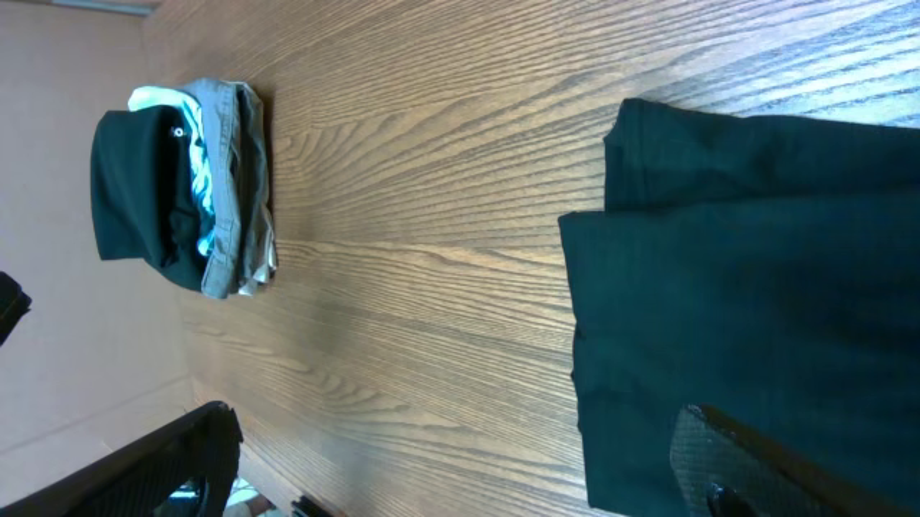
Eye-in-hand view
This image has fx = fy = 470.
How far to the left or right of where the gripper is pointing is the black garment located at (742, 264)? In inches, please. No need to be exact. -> Looks like 5 inches to the right.
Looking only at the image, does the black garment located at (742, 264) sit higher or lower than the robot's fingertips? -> The black garment located at (742, 264) is higher in the image.
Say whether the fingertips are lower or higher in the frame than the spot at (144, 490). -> The fingertips are higher in the frame.
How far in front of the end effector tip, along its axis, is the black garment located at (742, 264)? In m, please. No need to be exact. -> 0.12 meters ahead.
